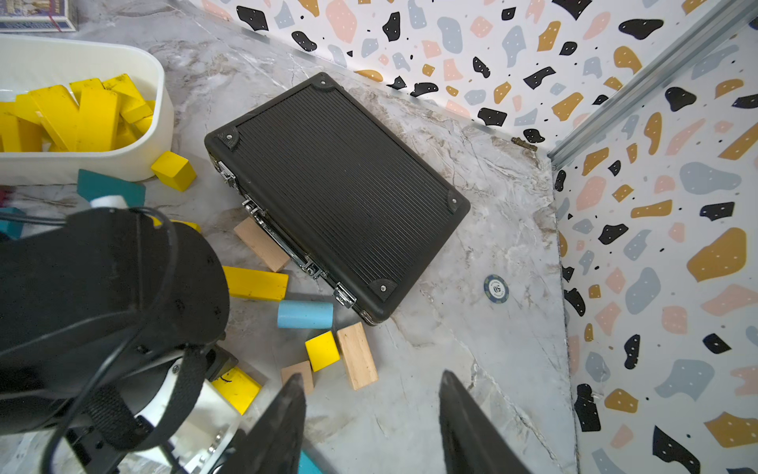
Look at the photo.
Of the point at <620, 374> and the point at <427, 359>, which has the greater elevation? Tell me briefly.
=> The one that's higher is the point at <620, 374>.
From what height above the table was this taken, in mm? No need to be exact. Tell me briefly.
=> The lens's height over the table is 340 mm.
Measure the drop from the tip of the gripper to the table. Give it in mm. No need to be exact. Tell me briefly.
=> The tool tip's height over the table is 236 mm.
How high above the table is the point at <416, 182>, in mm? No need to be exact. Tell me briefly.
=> Measured up from the table, the point at <416, 182> is at 60 mm.
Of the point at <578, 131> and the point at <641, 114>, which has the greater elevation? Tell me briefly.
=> The one that's higher is the point at <641, 114>.
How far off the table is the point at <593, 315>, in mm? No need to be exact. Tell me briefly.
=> Measured up from the table, the point at <593, 315> is at 0 mm.
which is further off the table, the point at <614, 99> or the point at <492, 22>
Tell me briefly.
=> The one that's higher is the point at <492, 22>.
